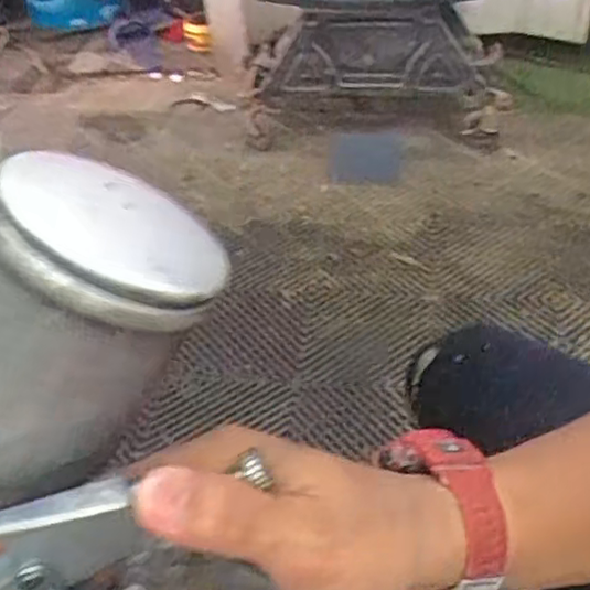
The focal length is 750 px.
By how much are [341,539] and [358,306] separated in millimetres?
1014

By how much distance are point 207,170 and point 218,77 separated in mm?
482

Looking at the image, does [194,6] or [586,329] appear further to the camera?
[194,6]

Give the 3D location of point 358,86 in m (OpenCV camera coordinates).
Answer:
(0.135, -0.440, 1.582)

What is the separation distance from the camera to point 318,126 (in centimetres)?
163.0

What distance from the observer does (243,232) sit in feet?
4.526

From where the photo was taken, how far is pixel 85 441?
250 mm

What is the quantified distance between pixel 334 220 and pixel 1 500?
116.3 cm

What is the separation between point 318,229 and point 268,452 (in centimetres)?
112.4

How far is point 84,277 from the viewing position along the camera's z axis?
21.6 cm

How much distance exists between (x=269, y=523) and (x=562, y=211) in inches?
49.59

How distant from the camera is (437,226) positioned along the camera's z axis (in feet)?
4.557

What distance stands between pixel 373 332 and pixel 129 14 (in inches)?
55.58

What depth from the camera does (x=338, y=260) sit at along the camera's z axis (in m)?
1.322

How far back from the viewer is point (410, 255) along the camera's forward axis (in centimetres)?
134.4

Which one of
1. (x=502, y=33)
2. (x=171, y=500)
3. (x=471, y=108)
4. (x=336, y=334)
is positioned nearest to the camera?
(x=171, y=500)

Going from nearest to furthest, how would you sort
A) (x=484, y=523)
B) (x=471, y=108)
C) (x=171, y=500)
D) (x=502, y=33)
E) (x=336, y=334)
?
(x=171, y=500) < (x=484, y=523) < (x=336, y=334) < (x=471, y=108) < (x=502, y=33)

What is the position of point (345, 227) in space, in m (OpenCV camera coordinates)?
(0.093, -0.123, 1.374)

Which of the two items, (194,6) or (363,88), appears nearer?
(363,88)

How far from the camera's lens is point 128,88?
2015 mm

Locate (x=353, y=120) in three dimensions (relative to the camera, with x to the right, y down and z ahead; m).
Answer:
(0.126, -0.375, 1.613)

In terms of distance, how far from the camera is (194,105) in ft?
5.908

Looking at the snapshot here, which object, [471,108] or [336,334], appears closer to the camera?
[336,334]
